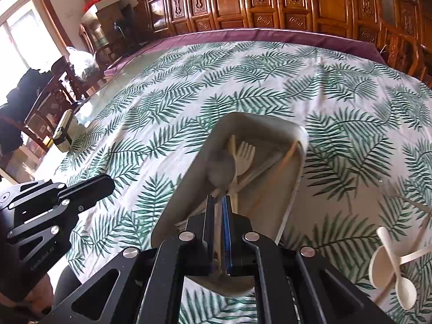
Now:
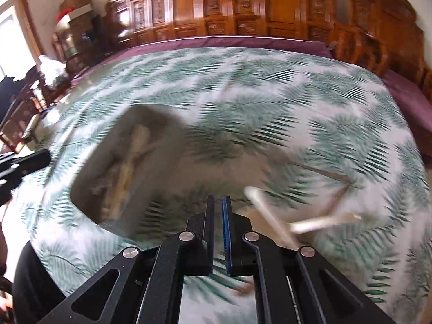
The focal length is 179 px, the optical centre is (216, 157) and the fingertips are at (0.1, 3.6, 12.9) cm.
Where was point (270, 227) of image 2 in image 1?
[389, 262]
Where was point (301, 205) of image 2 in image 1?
[403, 237]
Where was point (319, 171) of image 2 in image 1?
[413, 203]
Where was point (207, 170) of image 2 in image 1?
[330, 205]
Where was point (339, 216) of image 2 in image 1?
[426, 246]
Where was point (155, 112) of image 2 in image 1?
[261, 125]
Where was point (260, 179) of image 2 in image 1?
[378, 214]
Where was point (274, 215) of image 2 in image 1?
[391, 251]
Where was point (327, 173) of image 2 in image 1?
[417, 204]
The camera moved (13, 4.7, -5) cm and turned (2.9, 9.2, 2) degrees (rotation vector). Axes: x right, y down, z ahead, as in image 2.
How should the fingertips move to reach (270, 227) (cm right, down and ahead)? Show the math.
Match in image 1: (389, 262)
Lens distortion: too large to triangulate
Depth by eye ~ 18.3 cm
Right of the camera ~ 6.0 cm
Down from the camera ~ 7.8 cm
From the fingertips = (right, down, depth) - fingertips = (6.0, 7.8, 18.3) - (0.1, 3.6, 12.9) = (5.9, 4.2, 5.4) cm
Between the fingers? no
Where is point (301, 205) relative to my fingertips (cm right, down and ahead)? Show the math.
Match in image 1: (403, 237)
Lens distortion: too large to triangulate
Depth by eye ~ 20.4 cm
Right of the camera ~ 10.8 cm
Down from the camera ~ 6.1 cm
From the fingertips = (right, down, depth) - fingertips = (10.8, 6.1, 20.4) - (0.1, 3.6, 12.9) = (10.7, 2.5, 7.5) cm
Between the fingers? no
